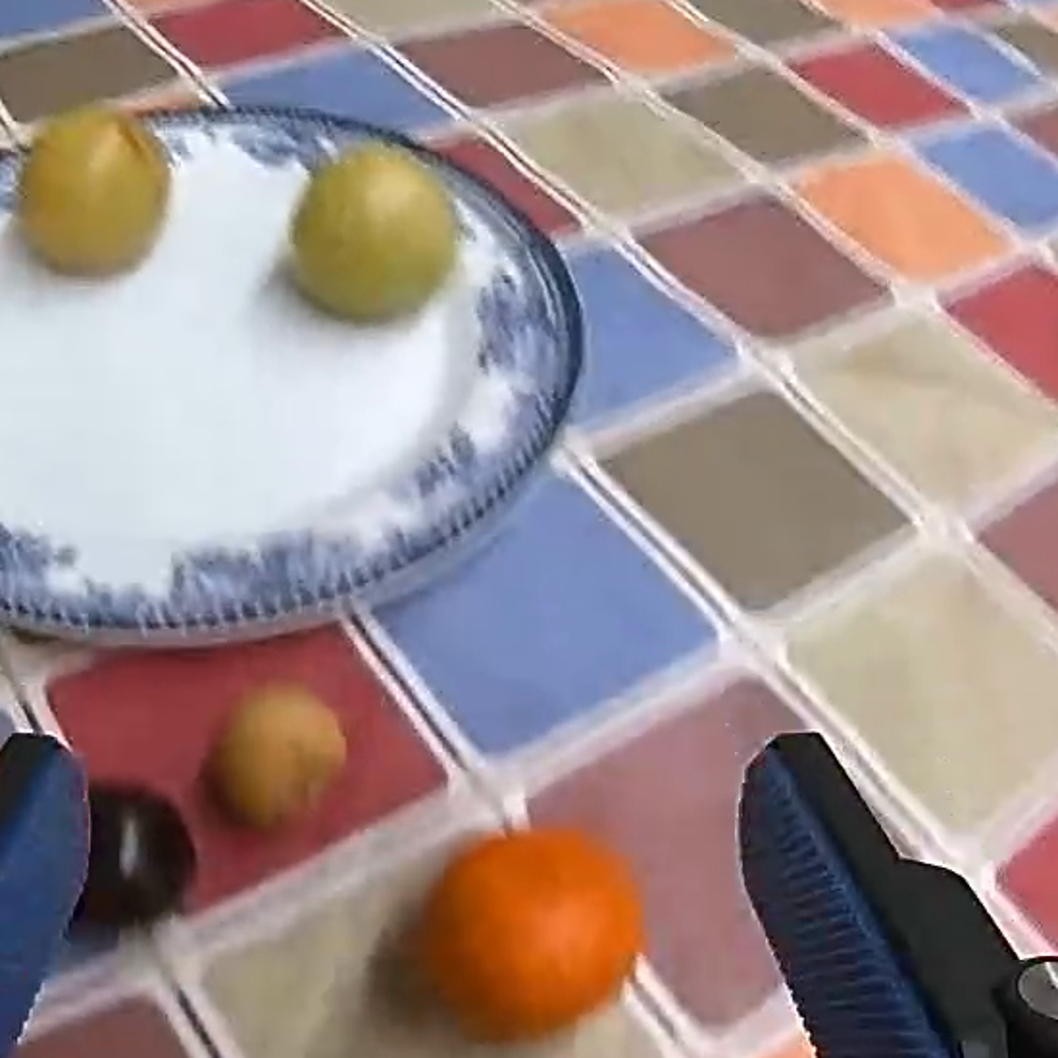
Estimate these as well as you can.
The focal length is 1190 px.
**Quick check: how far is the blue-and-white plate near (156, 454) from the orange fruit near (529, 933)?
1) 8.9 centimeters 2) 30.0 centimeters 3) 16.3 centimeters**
3) 16.3 centimeters

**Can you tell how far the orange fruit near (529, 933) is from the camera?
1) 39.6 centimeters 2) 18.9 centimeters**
2) 18.9 centimeters

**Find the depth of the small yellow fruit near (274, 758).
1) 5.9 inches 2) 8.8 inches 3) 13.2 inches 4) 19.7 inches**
2) 8.8 inches

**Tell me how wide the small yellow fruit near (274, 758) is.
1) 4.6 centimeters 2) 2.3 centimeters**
2) 2.3 centimeters

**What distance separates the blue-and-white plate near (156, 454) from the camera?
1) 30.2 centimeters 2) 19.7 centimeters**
1) 30.2 centimeters

